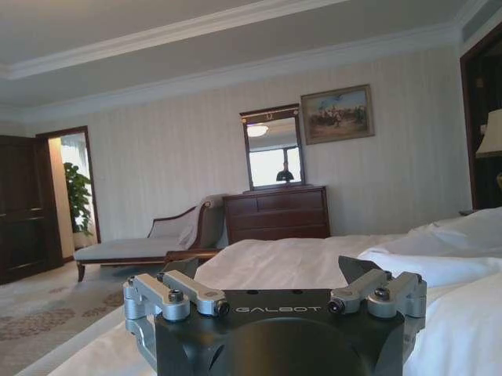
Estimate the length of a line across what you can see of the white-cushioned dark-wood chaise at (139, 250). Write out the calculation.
True size ≈ 188.6 cm
Edges: (78, 276), (223, 216)
Size in pixels = √((223 − 78)² + (276 − 216)²) = 157 px
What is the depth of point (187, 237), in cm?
341.8
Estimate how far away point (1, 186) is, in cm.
397.8
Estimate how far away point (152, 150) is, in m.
4.141
